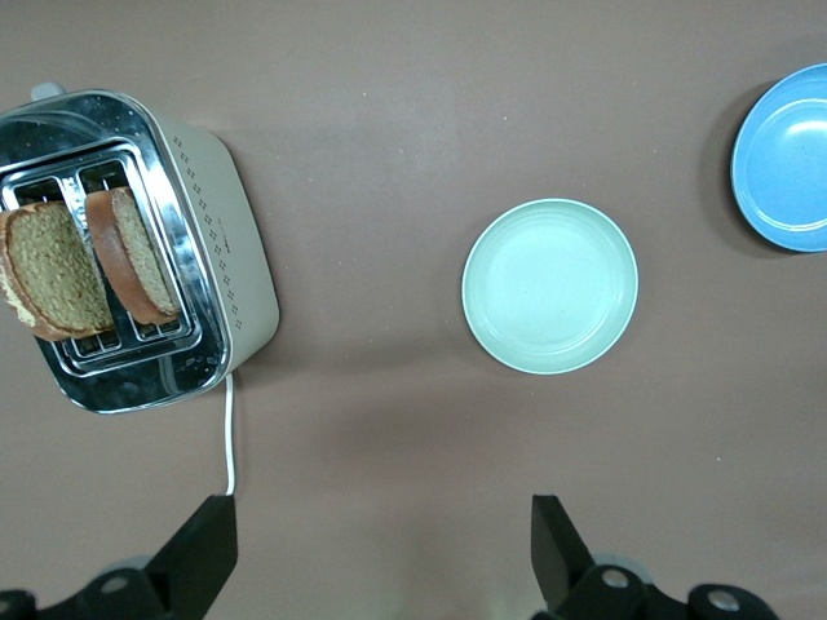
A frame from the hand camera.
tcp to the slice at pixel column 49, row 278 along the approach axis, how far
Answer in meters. Approximately 0.215 meters
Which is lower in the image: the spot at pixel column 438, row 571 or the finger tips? The spot at pixel column 438, row 571
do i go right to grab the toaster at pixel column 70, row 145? No
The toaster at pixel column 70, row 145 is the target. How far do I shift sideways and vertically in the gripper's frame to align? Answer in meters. Left 0.252 meters; up 0.171 meters
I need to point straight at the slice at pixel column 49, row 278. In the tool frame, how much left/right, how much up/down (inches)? Left 10.5 inches; up 2.8 inches
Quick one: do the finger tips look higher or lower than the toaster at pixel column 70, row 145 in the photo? Lower
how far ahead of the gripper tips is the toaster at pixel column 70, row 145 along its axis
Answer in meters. Approximately 0.224 meters
